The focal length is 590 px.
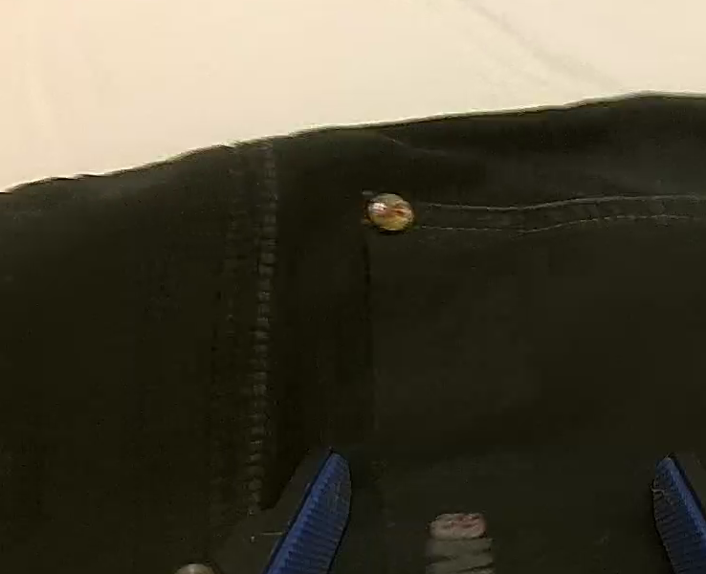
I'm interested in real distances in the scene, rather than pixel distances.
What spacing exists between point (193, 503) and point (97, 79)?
0.21 metres

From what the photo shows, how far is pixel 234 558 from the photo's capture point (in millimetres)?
80

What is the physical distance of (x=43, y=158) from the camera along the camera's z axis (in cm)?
21.0

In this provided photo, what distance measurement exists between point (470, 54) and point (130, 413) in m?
0.20

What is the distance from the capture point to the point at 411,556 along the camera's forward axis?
0.10m

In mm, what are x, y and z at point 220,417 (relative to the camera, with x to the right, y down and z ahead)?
(-27, 25, 115)

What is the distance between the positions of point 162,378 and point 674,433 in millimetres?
106

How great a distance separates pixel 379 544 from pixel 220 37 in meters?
0.23

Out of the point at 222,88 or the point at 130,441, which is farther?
the point at 222,88

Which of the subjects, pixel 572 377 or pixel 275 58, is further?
pixel 275 58

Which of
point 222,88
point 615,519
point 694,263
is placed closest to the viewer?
point 615,519

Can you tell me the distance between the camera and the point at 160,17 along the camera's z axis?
27.2 cm

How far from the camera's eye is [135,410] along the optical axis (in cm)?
11.6

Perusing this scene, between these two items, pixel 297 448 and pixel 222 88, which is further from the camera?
pixel 222 88

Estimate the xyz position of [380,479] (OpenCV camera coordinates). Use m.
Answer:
(0.004, 0.036, 0.108)

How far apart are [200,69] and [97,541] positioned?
0.637ft

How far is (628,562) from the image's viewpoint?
0.09 metres

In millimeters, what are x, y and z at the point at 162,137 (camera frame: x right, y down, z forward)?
(-74, -55, 210)

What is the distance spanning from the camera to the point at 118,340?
0.12m

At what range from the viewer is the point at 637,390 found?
109mm

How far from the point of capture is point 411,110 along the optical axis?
8.32 inches

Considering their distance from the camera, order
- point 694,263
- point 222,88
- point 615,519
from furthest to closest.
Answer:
point 222,88
point 694,263
point 615,519

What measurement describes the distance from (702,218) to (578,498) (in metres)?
0.08
